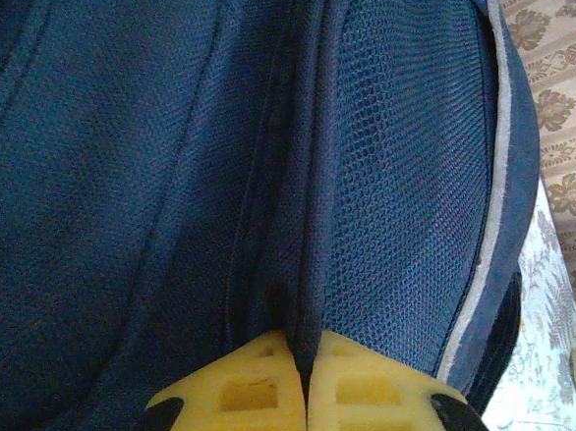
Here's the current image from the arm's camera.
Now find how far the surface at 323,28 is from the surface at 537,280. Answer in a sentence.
Taking depth into account, the surface at 537,280 and the surface at 323,28 are 48.8 centimeters apart.
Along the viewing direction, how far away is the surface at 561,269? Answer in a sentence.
Measured from the camera, the surface at 561,269 is 52.9 centimeters away.
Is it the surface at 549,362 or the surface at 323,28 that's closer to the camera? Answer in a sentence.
Comparing how far the surface at 549,362 and the surface at 323,28 are from the camera, the nearer is the surface at 323,28.
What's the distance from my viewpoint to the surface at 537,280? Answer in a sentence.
The camera sees the surface at 537,280 at a depth of 45.4 centimeters.
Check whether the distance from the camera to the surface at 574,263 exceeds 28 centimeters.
Yes.
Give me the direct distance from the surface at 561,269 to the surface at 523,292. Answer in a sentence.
From the surface at 561,269 to the surface at 523,292 it is 17.0 centimeters.
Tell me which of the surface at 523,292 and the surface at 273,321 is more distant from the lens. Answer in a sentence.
Of the pair the surface at 523,292 and the surface at 273,321, the one farther out is the surface at 523,292.
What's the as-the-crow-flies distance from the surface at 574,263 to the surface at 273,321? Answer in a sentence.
The surface at 574,263 and the surface at 273,321 are 68.3 centimeters apart.
